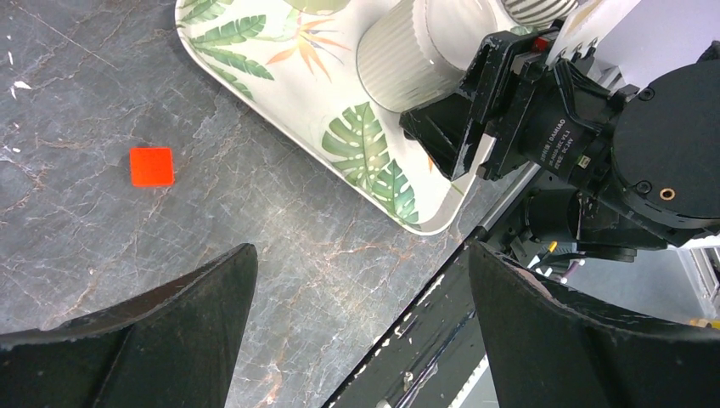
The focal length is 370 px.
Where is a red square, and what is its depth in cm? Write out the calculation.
Location: (151, 159)
Opposite edges: (151, 147), (151, 186)
Span in pixels = 186 - 147 = 39 px
True span ≈ 2.7 cm
Distance from the camera = focal length * true span / span in pixels = 370 * 2.7 / 39 = 25.6 cm
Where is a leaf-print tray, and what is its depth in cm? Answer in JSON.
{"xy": [276, 50], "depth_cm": 31.0}
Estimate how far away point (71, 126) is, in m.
0.25
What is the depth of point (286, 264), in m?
0.32
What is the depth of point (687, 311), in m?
0.66
